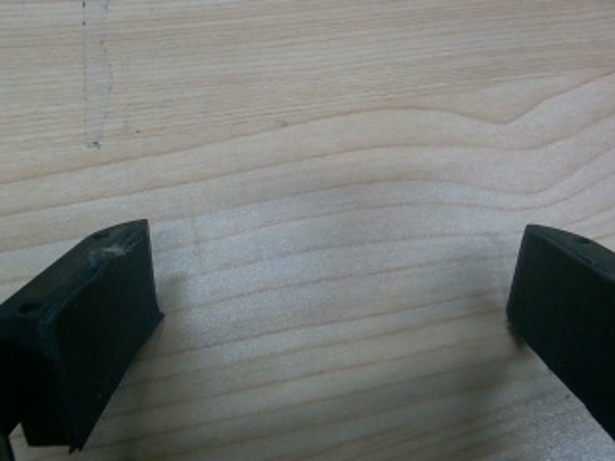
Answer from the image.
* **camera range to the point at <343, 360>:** 0.100 m.
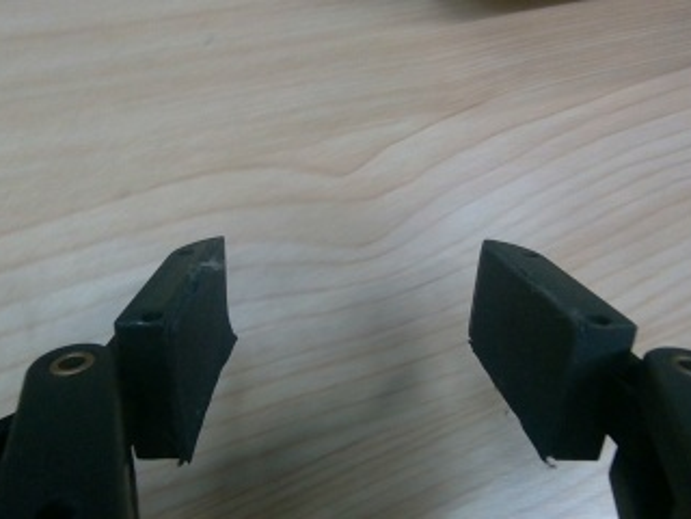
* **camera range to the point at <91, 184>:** 0.137 m.
